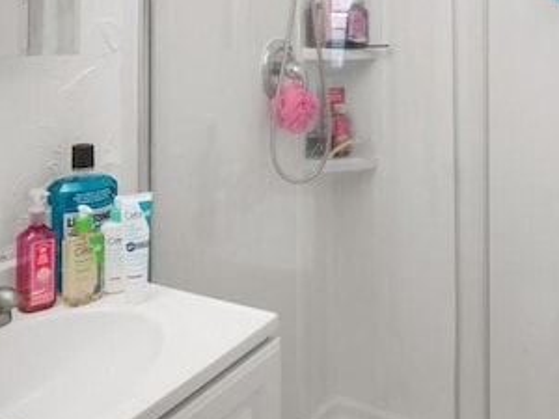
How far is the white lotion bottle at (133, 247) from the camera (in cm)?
112.8
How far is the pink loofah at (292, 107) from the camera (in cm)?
133.5
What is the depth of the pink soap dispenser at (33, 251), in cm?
110.8
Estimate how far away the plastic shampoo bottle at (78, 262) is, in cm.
112.1
